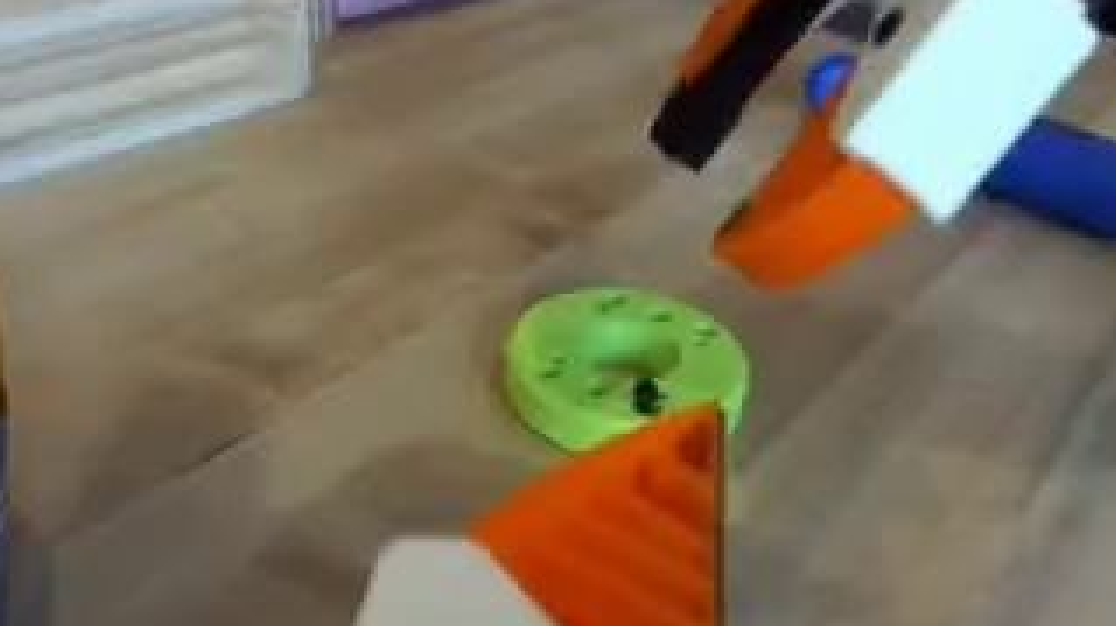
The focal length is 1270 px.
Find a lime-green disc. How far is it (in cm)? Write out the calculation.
Location: (617, 354)
Endpoints: (503, 380), (739, 348)
Size in the image = √((739 − 503)² + (380 − 348)²) = 238 px
Actual size ≈ 8.9 cm
Distance from the camera = focal length × actual size / size in the image = 1270 × 8.9 / 238 = 47.5 cm
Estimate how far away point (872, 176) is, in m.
0.311
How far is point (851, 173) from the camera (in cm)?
31.1
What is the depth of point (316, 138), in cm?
59.9
